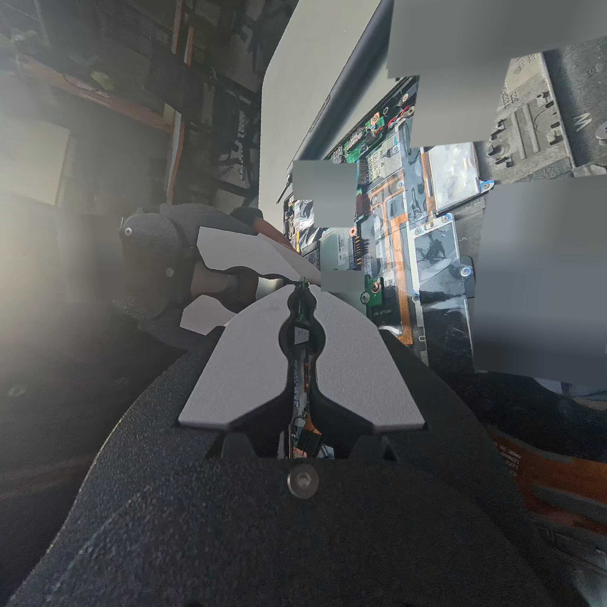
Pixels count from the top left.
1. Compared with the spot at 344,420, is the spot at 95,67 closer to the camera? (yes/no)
no
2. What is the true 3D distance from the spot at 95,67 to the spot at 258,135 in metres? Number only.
3.346
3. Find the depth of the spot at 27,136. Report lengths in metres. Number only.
3.195
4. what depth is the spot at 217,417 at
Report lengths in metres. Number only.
0.064
